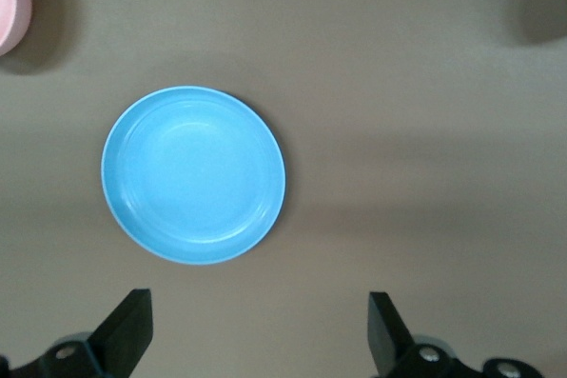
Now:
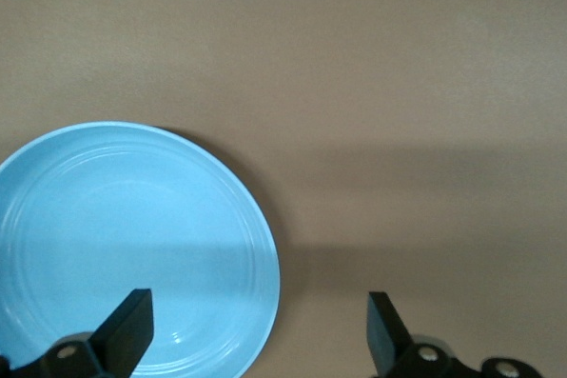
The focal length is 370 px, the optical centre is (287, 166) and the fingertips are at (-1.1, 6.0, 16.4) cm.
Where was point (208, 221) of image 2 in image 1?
[244, 151]
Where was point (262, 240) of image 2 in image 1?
[277, 166]
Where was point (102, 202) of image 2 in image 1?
[178, 135]
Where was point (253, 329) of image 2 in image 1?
[261, 223]
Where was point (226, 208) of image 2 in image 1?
[256, 144]
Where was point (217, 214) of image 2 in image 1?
[250, 147]
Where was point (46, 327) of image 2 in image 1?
[142, 209]
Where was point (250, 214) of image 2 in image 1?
[271, 148]
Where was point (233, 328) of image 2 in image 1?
[250, 221]
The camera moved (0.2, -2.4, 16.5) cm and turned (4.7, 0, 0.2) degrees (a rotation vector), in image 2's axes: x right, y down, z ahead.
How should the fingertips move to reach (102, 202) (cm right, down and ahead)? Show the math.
Same point in image 1: (178, 135)
Lens distortion: small
Without the rotation = (178, 135) rotated by (-4.7, 0, -0.2) degrees = (178, 166)
Shift in x = 178 − 102 = 76 px
Pixels from centre = 178 − 287 = -109 px
Depth = (focal length × move right − pixels from centre × move ahead) ÷ shift = (370 × 0.2 − (-109) × 16.5) ÷ 76 = (74 − (-1798.5)) ÷ 76 = 1872.5 ÷ 76 = 24.6 cm
Right of the camera ≈ -12.5 cm
Down from the camera ≈ 2.4 cm
Offset = (right, down, depth) − fingertips = (-12.5, 2.4, 24.6) − (-1.1, 6.0, 16.4) = (-11.4, -3.6, 8.2) cm
Between the fingers? no
